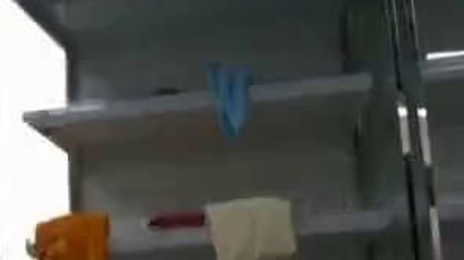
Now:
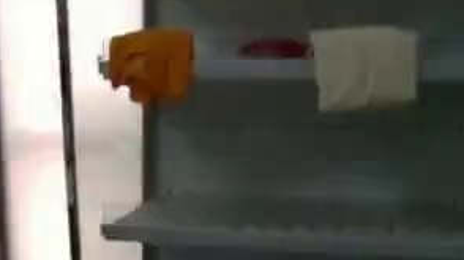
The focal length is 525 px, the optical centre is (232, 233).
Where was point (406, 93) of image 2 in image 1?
[288, 248]
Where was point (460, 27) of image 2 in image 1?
[336, 188]
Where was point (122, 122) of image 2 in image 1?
out of view
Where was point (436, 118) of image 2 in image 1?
out of view
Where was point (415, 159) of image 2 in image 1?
out of view
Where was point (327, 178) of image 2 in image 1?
out of view
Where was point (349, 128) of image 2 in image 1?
out of view
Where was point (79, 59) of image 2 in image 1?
[13, 240]
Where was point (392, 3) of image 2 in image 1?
[278, 175]
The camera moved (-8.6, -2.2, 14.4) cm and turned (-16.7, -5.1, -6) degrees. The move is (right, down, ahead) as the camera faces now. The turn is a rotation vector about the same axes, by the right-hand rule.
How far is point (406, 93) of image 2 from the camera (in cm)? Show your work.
Match in image 1: (288, 248)
Lens distortion: small
With the camera's turn undone = (288, 248) rotated by (16.7, 5.1, 6) degrees = (345, 100)
Shift in x = 345 - 406 = -61 px
Pixels from centre = 345 - 232 = 113 px
Depth = (focal length · move right - pixels from centre · move ahead) / shift = (525 · (-8.6) - 113 · 14.4) / (-61) = (-4515 - 1627.2) / (-61) = -6142.2 / (-61) = 100.7 cm
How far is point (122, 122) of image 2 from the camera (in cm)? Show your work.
Match in image 1: out of view, so can't triangulate
Depth by eye ≈ 172.7 cm
